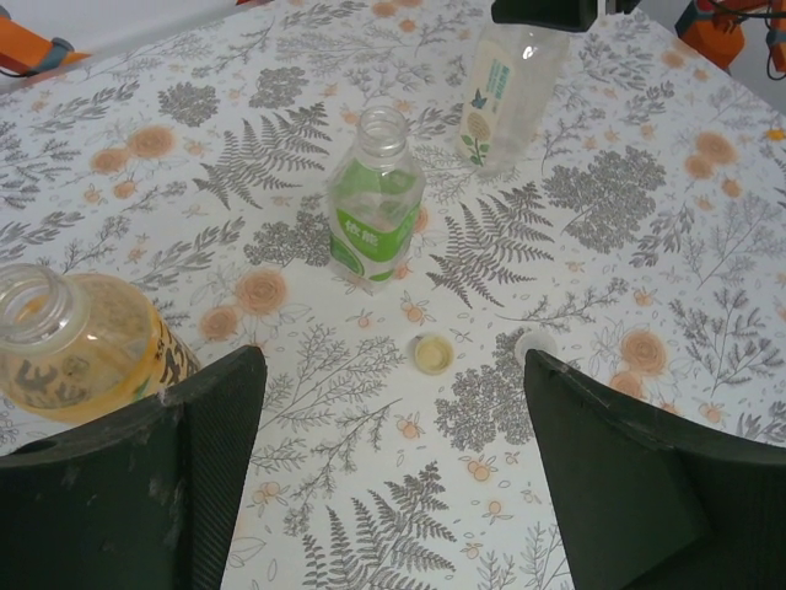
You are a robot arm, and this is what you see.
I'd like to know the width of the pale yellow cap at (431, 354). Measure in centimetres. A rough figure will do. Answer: 3 cm
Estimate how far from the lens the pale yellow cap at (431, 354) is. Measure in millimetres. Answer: 387 mm
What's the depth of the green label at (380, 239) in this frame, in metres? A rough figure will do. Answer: 0.33 m
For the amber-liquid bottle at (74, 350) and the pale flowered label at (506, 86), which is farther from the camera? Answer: the pale flowered label
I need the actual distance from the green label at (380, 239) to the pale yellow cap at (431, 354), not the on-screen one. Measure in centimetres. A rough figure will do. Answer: 11 cm
